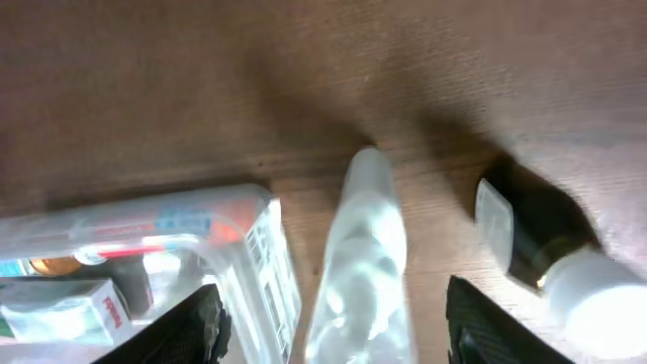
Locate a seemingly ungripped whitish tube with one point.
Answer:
(360,252)

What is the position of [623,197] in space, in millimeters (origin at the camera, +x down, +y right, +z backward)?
(10, 184, -197)

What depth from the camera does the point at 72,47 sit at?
22.2 cm

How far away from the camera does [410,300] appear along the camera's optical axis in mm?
242

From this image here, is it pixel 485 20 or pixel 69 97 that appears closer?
pixel 485 20

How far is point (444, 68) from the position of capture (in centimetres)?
19.1

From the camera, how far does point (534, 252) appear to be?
13.5 centimetres

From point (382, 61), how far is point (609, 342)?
0.163m

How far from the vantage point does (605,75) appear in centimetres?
17.9

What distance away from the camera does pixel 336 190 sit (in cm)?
22.5

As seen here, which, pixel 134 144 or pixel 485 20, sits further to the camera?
pixel 134 144

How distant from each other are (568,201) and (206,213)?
0.649 feet

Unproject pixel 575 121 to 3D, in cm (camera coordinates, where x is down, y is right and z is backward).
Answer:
(-3.4, 14.8, -18.9)

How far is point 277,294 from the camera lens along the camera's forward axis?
0.649 ft

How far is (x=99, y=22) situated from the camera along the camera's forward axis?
0.214 m

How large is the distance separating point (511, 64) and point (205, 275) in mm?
258

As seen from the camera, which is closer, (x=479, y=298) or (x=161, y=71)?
(x=479, y=298)

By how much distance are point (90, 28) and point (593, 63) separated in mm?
308
